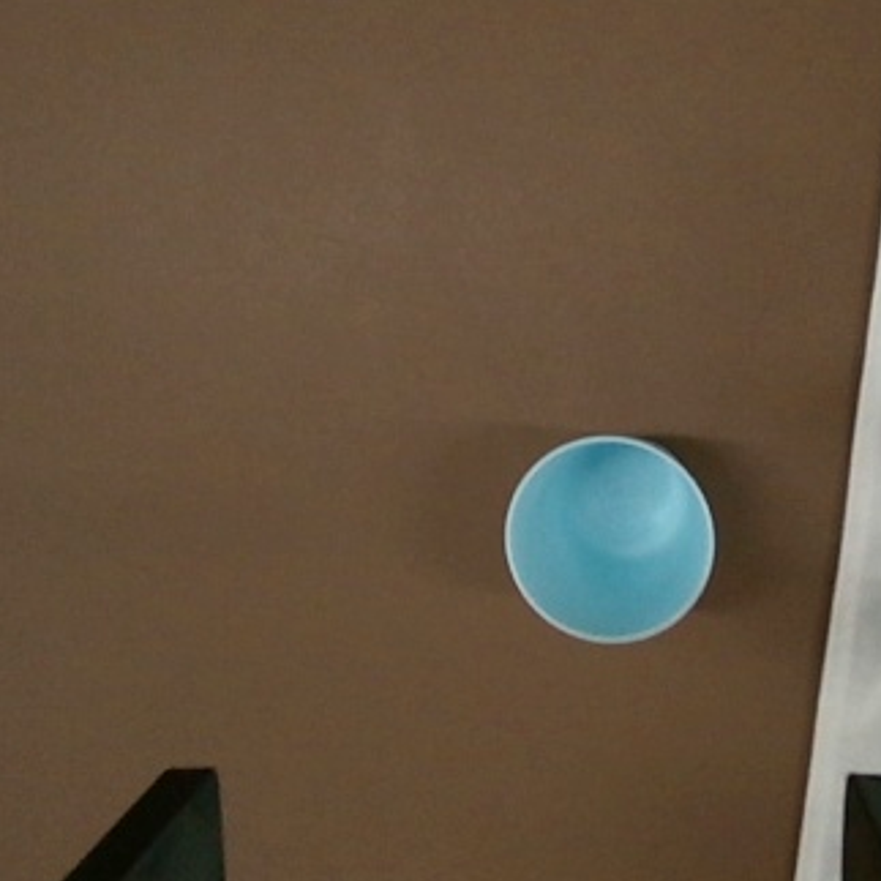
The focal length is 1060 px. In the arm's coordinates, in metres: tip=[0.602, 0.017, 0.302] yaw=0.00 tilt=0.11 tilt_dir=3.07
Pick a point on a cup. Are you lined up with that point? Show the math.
Cup: at (609, 533)
Going straight down, the gripper lands at: (650, 526)
Error right in the picture ≈ -0.018 m
Error up in the picture ≈ -0.003 m
Picture right, in the arm's axes = (cos(yaw), sin(yaw)) = (cos(0.00), sin(0.00)) = (1.000, 0.000)
Picture up, in the arm's axes = (-sin(yaw), cos(yaw)) = (0.000, 1.000)
Move = error right · picture right + error up · picture up = -0.018 · (1.000, 0.000) + (-0.003) · (0.000, 1.000) = (-0.018, -0.003) m
New position = tip + move = (0.602, 0.017) + (-0.018, -0.003) = (0.584, 0.014) m
Length of the move = √((-0.018)² + (-0.003)²) = 0.018 m
Lined up (within 0.02 m)? 0.018 < 0.02, so yes
